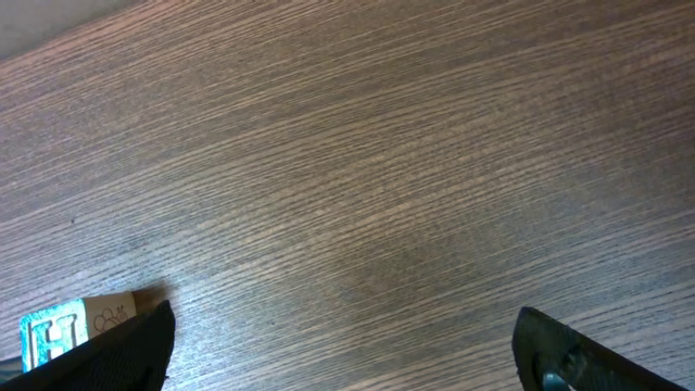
> Work out how far the blue cube at (65, 327) is from the camera's viewpoint. (in cm)
I'd estimate 14.5cm.
> Work out how far the surface at (581, 186) is from the camera's viewpoint. (in cm)
I'd estimate 16.4cm.
> Work out how far the surface at (620, 30) is from the camera's viewpoint. (in cm)
I'd estimate 17.6cm.
> Work out how far the surface at (131, 299) is from the camera's viewpoint. (in cm)
I'd estimate 17.3cm.
